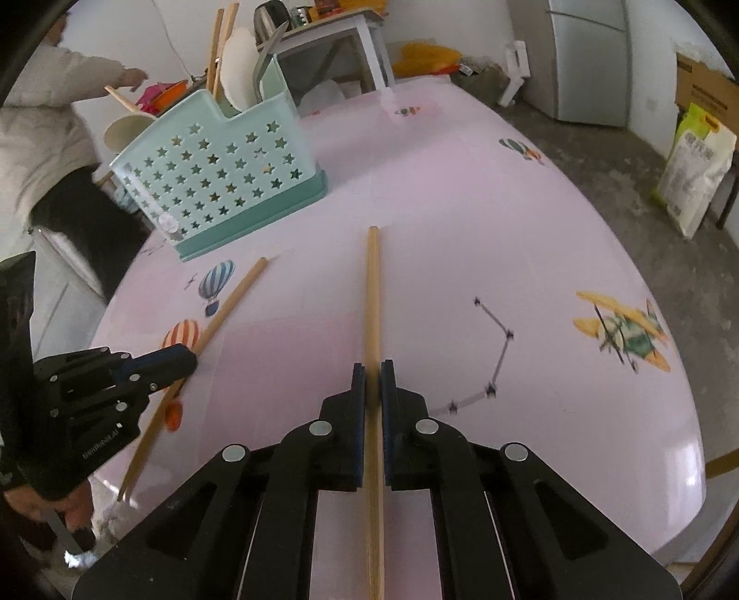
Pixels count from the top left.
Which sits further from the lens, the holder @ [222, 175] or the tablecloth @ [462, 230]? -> The holder.
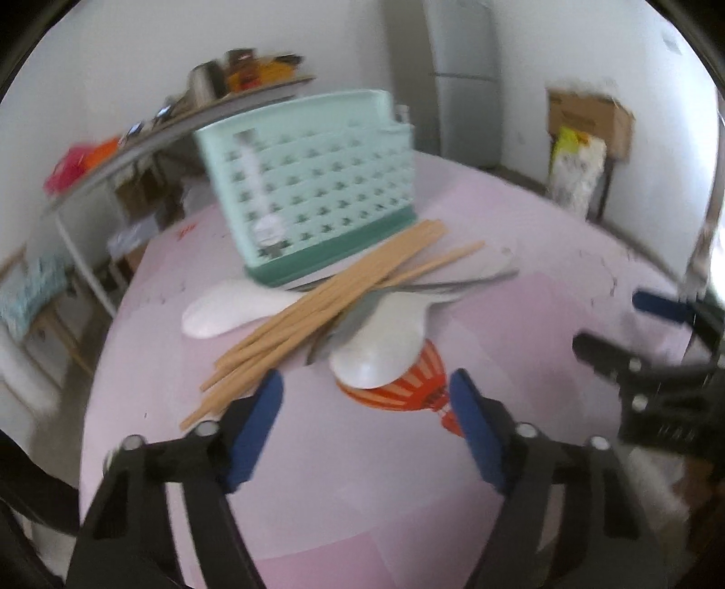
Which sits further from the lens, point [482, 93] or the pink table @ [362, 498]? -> Point [482, 93].
